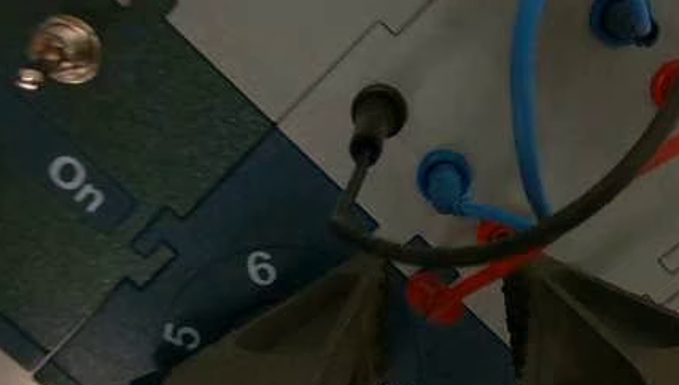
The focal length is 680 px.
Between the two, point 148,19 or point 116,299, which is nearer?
point 148,19

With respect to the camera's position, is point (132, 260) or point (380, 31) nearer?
point (380, 31)

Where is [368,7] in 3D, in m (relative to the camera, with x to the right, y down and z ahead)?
(0.007, -0.043, 0.156)

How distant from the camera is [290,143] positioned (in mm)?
171

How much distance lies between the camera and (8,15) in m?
0.170

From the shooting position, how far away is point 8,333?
204 mm

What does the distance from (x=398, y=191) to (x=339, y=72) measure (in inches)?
1.31

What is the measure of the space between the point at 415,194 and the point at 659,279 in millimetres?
67

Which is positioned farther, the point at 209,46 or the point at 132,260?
the point at 132,260

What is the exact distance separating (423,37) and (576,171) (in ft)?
0.164

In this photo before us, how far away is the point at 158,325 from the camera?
0.640 feet

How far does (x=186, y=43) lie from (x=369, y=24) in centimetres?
4.5

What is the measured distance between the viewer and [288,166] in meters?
0.173

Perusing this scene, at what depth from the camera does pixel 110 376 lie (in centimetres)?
20.3

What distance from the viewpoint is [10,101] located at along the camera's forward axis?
0.178 metres

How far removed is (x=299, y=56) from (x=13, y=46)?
71mm

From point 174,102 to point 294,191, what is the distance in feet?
0.122

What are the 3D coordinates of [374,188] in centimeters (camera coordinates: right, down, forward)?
(0.9, -0.1, 17.1)

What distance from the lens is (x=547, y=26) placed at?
0.151m

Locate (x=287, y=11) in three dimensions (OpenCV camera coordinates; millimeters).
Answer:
(-12, -43, 160)

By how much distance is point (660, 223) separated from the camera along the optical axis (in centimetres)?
16.3
